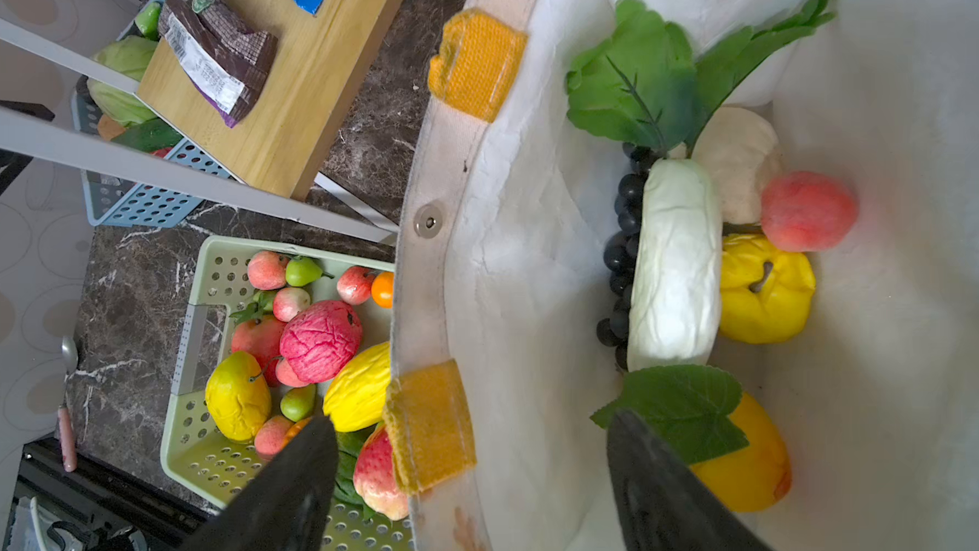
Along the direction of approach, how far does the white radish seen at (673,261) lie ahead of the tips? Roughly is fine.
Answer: 10 centimeters
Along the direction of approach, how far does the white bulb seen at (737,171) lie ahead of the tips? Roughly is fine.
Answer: 15 centimeters
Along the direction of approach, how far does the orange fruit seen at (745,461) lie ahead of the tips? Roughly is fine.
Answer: 6 centimeters
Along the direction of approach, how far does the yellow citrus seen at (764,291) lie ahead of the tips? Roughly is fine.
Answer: 11 centimeters
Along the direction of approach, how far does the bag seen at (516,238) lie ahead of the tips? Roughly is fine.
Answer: 12 centimeters
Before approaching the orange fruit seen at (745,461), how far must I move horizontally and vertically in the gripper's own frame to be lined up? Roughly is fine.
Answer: right: 15 centimeters, down: 11 centimeters
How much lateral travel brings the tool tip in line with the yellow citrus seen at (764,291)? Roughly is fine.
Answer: right: 17 centimeters
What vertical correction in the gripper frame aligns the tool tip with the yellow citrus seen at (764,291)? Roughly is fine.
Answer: down: 4 centimeters
